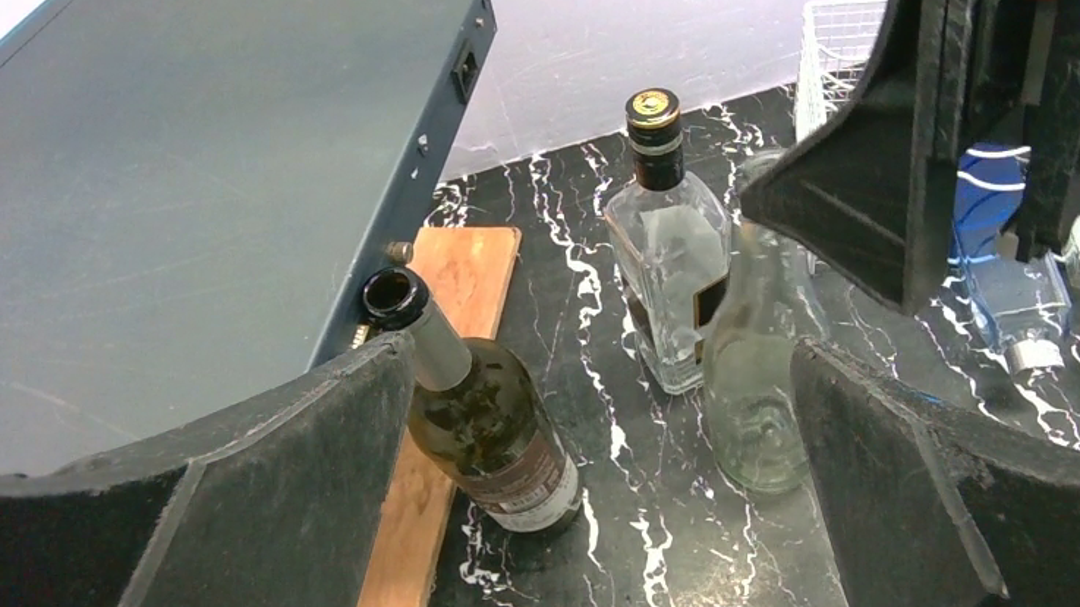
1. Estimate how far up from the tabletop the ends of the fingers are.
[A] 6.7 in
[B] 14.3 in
B
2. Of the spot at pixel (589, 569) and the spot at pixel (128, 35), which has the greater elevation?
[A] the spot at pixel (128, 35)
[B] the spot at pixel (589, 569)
A
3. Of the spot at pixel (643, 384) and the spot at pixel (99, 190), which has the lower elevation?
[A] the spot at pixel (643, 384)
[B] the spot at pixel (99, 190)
A
